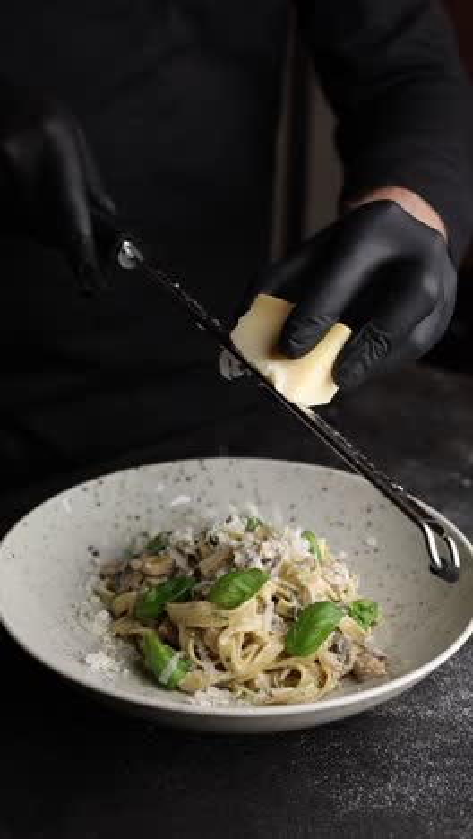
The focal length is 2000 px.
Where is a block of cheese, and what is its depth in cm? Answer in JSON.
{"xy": [285, 370], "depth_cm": 113.9}
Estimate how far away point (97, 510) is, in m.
1.26
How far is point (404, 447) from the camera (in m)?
1.47
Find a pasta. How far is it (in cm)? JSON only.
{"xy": [242, 612], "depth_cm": 111.7}
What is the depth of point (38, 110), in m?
1.35
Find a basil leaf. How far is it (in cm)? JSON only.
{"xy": [237, 587], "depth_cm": 110.9}
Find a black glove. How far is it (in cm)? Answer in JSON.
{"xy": [368, 289], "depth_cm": 118.9}
